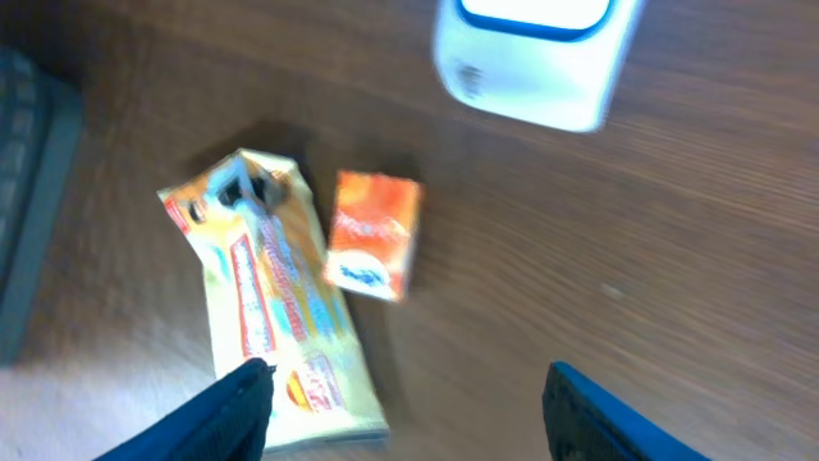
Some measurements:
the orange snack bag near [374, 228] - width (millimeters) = 53
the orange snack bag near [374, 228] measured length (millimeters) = 75
